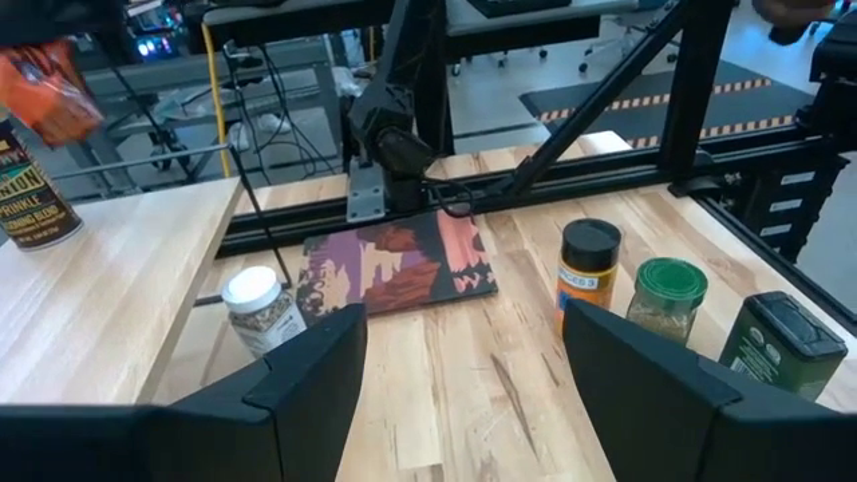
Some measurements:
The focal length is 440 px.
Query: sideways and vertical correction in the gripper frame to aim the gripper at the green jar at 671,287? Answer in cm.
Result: 15.2 cm to the right, 7.1 cm down
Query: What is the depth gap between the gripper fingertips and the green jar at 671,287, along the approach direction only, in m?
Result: about 0.170 m
